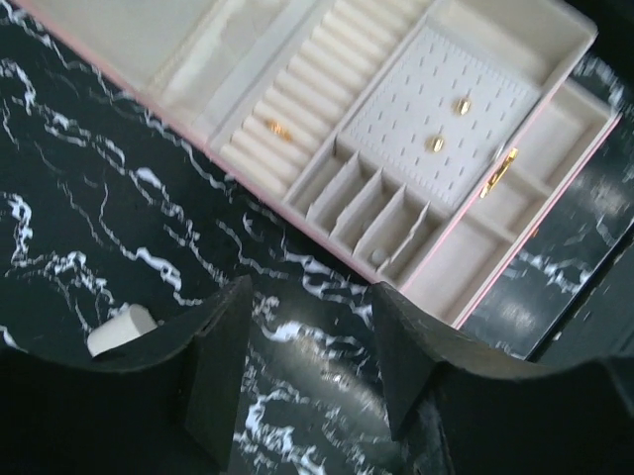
Taking max over x of the image's centre point and the case at pixel (414,131), which would be picked, the object or the centre? Answer: the object
Is more or less of the case at pixel (414,131) found on the photo's left half than on its right half? Answer: less
